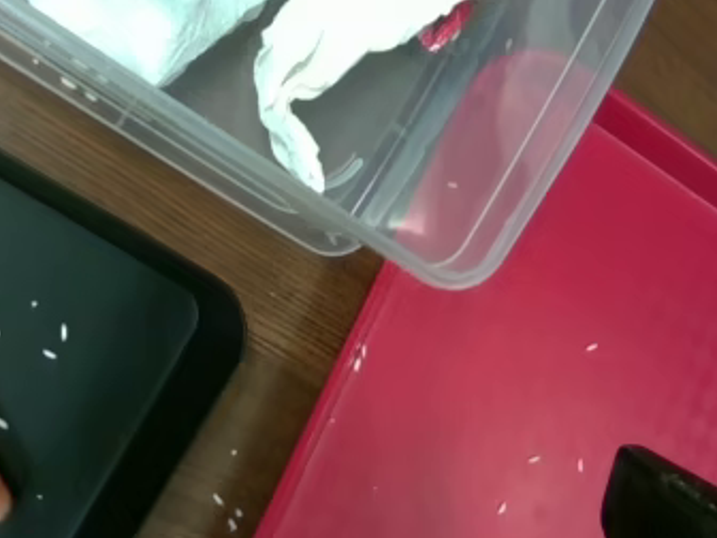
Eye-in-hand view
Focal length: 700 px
Q: Depth of the spot at pixel (404, 329) from the viewer? Use inches. Return JSON.
A: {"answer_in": 13.1}
Q: Depth of the spot at pixel (263, 5) from the viewer? Use inches. Return JSON.
A: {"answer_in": 10.5}
Q: Depth of the spot at pixel (711, 71) from the viewer? Use inches. Return JSON.
A: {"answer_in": 15.7}
